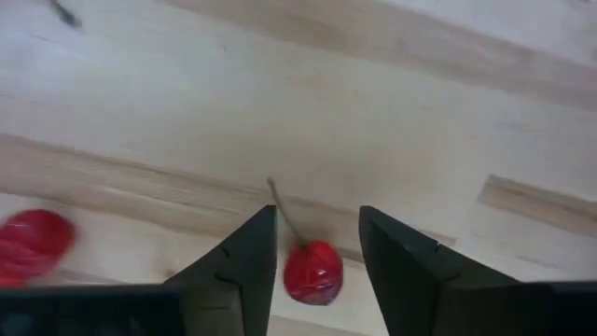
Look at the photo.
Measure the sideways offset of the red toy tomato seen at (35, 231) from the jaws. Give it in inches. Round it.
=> Best guess: 4 inches to the left.
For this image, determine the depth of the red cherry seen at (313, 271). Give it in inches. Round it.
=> It's about 4 inches away.
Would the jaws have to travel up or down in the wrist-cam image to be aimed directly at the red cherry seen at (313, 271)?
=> Direction: down.
